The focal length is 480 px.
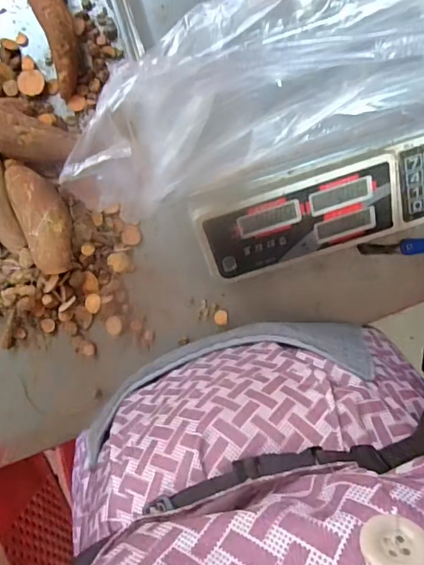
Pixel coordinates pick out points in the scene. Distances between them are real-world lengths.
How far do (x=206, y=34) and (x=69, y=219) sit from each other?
0.774ft

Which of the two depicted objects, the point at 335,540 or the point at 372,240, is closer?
the point at 335,540

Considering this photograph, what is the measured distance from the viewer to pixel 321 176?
434 mm

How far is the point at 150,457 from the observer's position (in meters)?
0.324

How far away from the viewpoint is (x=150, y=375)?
43.0 centimetres

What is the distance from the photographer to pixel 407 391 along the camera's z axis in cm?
40.4

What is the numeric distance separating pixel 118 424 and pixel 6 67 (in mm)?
403

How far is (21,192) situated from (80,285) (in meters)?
0.114

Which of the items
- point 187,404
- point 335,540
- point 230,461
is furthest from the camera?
point 187,404

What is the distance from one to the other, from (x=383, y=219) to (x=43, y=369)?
396 millimetres

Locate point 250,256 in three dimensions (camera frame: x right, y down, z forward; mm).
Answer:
(38, -27, 480)

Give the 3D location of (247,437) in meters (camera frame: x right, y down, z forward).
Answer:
(0.022, 0.095, 0.309)

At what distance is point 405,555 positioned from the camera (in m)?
0.173

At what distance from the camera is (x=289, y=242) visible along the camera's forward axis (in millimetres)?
476

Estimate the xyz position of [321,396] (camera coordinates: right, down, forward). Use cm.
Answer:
(7.4, 7.6, 33.4)

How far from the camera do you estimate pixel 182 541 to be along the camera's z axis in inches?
8.18

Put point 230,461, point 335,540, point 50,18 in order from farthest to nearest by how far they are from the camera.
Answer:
point 50,18
point 230,461
point 335,540

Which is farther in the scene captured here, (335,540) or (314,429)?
(314,429)

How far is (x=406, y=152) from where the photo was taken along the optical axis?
43.9cm

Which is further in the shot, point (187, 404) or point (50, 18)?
point (50, 18)

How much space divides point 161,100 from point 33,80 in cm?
25.3

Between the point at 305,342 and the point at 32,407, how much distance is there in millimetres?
320

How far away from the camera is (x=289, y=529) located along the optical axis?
19.4cm
